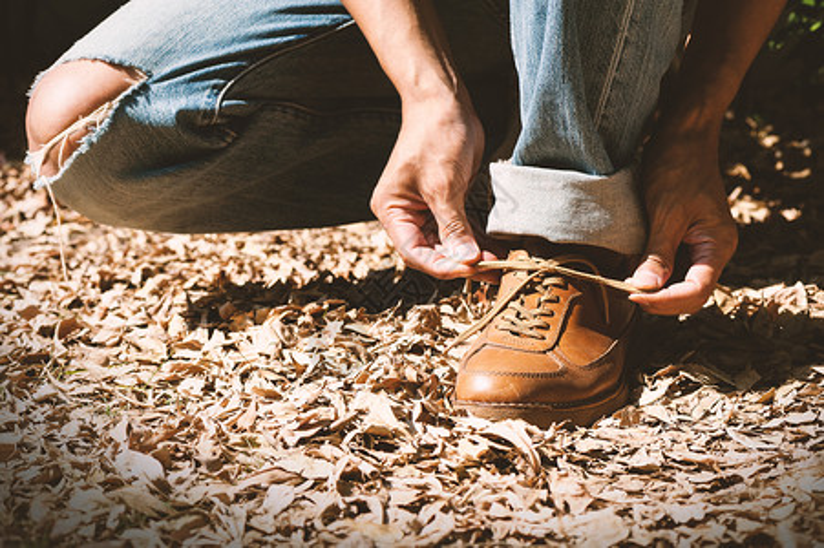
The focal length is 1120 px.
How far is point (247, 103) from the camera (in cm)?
92.7
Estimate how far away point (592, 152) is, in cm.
74.5
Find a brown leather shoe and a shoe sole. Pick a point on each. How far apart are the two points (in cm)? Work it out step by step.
Brown leather shoe: pixel (549, 349), depth ≈ 76.0 cm
Shoe sole: pixel (550, 410), depth ≈ 74.9 cm
Offset across the image ≈ 4.0 cm
Depth offset = 76.0 - 74.9 = 1.1 cm
Total distance = √(offset across the image² + depth offset²) = √(4.0² + 1.1²) = 4.1 cm
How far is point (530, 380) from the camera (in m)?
0.743
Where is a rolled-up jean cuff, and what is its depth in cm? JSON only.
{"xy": [569, 207], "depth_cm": 75.1}
